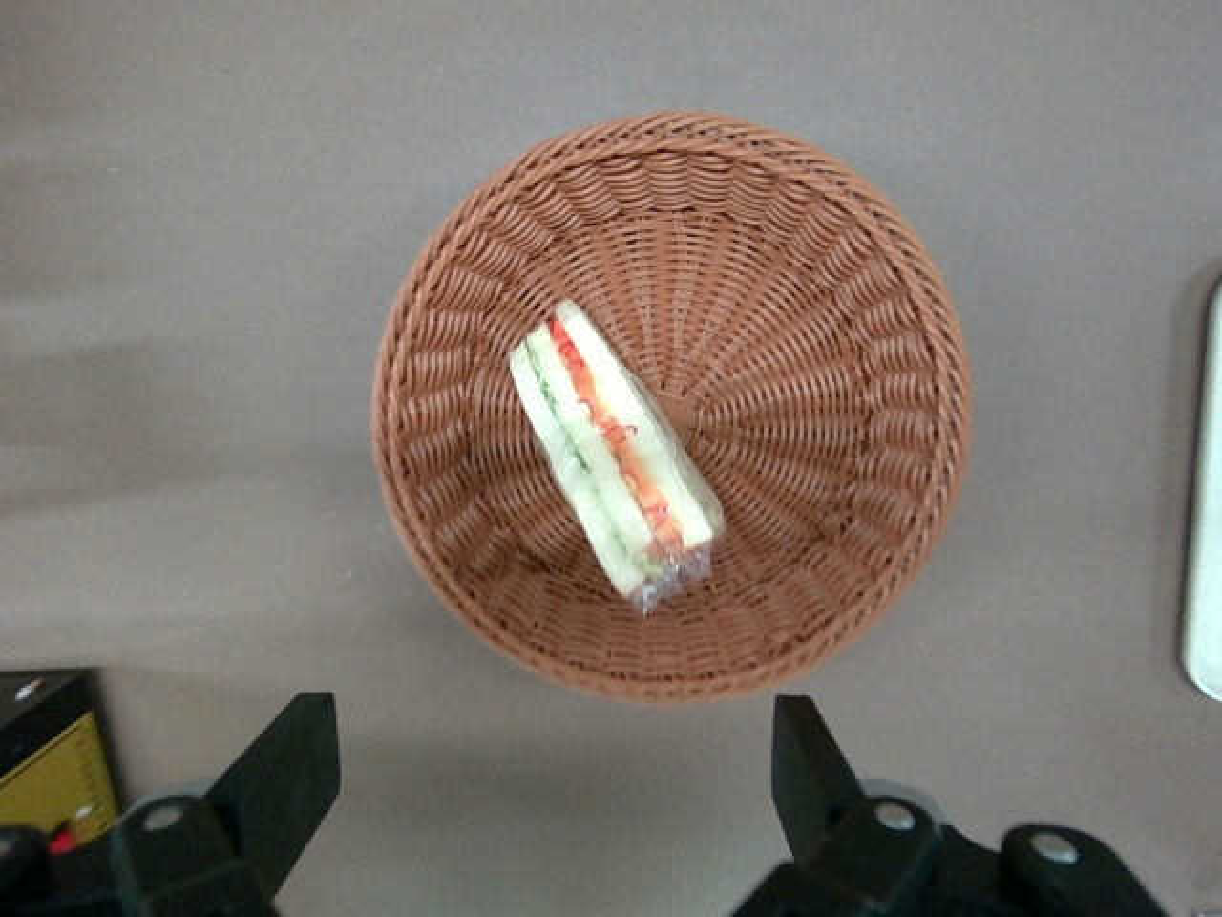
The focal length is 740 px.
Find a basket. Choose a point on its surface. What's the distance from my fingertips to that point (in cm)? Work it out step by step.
Where the fingertips would meet: pixel (561, 705), depth: about 16.3 cm
Basket: pixel (778, 306), depth: about 38.7 cm
Ahead = object depth - fingertip depth = 38.7 - 16.3 = 22.4 cm
Right of the fingertips: about 9.7 cm
Down from the fingertips: about -13.7 cm
Straight-line distance = sqrt(ahead^2 + right^2 + down^2) = sqrt(22.4^2 + 9.7^2 + (-13.7)^2) = 28.0 cm
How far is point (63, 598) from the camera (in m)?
0.45
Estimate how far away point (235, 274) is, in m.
0.40
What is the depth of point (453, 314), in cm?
37.4
